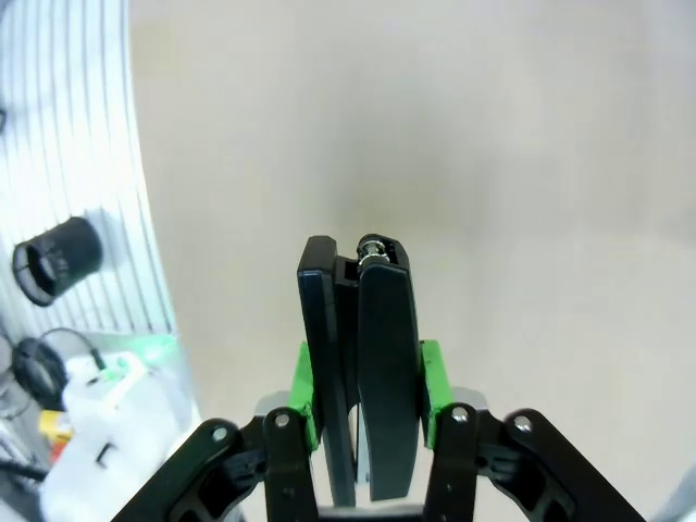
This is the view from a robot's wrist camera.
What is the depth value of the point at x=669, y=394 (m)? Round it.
0.29 meters
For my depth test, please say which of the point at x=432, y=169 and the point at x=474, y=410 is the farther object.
the point at x=432, y=169
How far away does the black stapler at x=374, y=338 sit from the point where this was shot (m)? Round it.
0.12 meters
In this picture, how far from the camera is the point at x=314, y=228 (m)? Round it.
0.26 meters
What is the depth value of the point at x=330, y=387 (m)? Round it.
0.12 meters
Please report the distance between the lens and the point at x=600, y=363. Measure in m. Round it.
0.28 meters
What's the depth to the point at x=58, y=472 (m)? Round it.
0.30 meters
